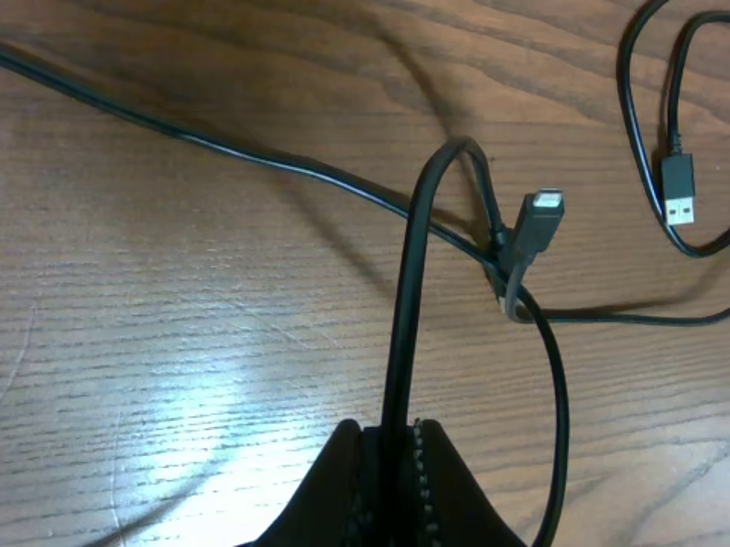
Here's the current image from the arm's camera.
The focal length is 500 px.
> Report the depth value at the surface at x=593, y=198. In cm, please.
It's about 22.6 cm away.
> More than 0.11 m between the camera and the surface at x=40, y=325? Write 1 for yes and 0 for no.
1
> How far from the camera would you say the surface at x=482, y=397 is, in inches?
The surface at x=482, y=397 sits about 8.7 in away.
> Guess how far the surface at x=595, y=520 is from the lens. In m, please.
Looks like 0.257 m.
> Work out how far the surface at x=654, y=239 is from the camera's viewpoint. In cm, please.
The camera is 24.2 cm from the surface at x=654, y=239.
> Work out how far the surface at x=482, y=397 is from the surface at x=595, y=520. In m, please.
It's about 0.109 m.
